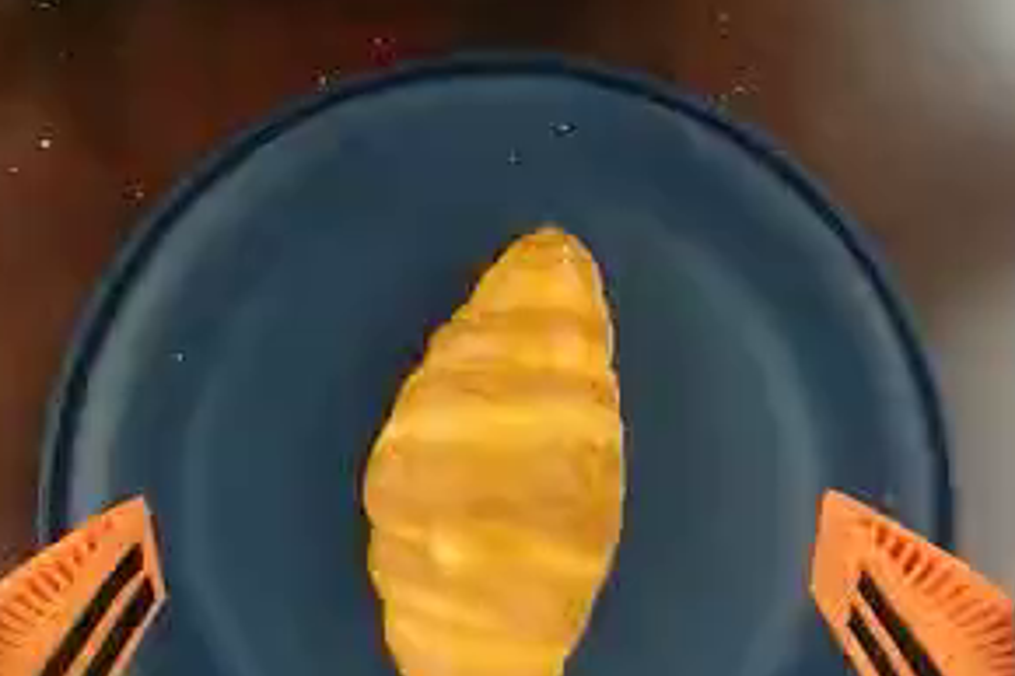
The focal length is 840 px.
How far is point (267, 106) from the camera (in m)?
0.264
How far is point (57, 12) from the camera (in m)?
0.269
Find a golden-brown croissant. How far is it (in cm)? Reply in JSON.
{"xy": [498, 495], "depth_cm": 20.4}
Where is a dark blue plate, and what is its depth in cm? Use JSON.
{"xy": [243, 341], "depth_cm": 24.7}
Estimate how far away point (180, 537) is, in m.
0.242
